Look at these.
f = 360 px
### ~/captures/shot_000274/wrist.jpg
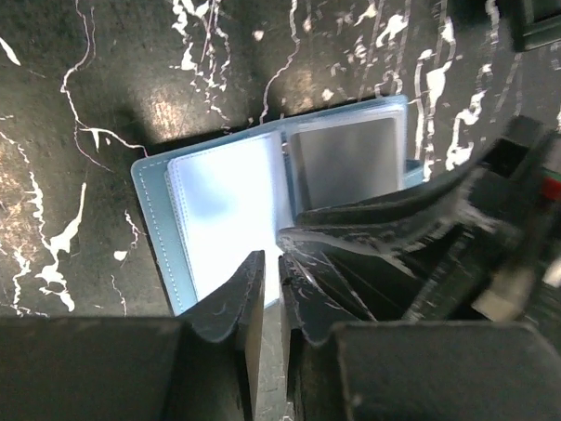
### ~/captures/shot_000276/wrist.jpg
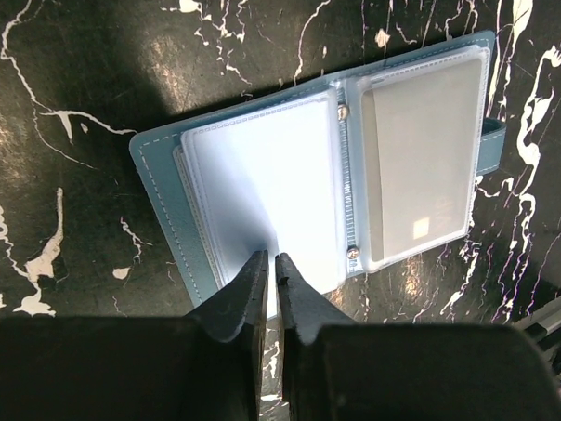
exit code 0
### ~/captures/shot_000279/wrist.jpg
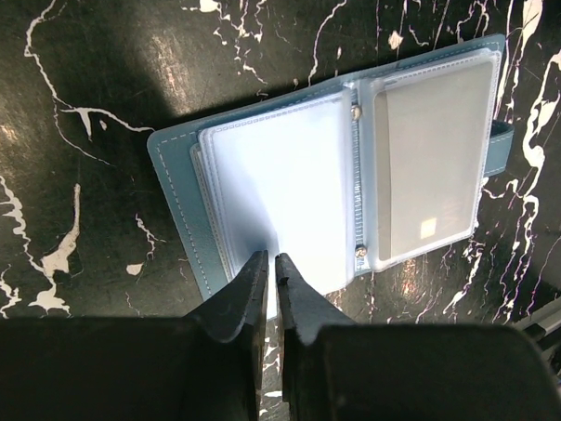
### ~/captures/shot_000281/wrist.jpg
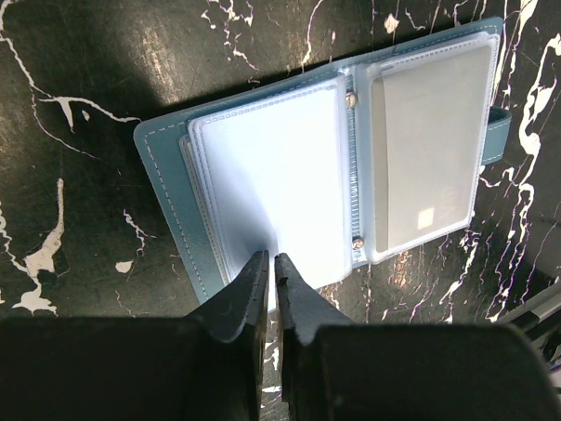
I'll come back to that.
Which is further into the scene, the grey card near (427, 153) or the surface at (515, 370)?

The grey card near (427, 153)

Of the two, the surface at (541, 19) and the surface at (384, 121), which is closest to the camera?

The surface at (384, 121)

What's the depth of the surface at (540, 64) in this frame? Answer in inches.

7.5 inches

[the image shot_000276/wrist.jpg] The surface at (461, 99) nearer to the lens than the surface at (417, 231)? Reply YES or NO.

YES

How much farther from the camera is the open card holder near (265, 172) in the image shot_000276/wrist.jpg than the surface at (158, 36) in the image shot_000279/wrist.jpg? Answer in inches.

1.1 inches

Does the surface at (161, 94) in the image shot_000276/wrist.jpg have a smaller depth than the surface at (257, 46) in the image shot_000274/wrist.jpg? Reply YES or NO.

YES

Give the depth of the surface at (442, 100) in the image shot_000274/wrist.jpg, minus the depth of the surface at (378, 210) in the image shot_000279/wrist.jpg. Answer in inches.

2.8 inches

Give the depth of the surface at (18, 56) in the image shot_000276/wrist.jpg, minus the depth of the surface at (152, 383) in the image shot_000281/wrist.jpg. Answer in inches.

2.3 inches

